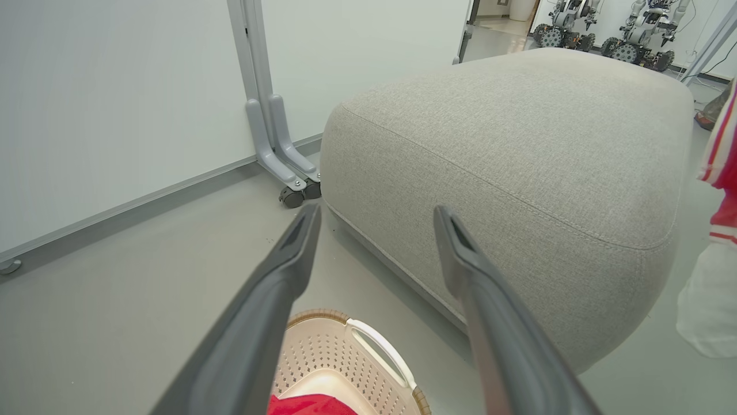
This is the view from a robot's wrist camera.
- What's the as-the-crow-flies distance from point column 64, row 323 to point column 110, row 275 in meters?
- roughly 0.109 metres
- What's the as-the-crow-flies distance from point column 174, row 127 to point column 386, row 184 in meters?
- roughly 0.527 metres
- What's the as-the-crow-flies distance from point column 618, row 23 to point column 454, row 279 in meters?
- roughly 4.074 metres
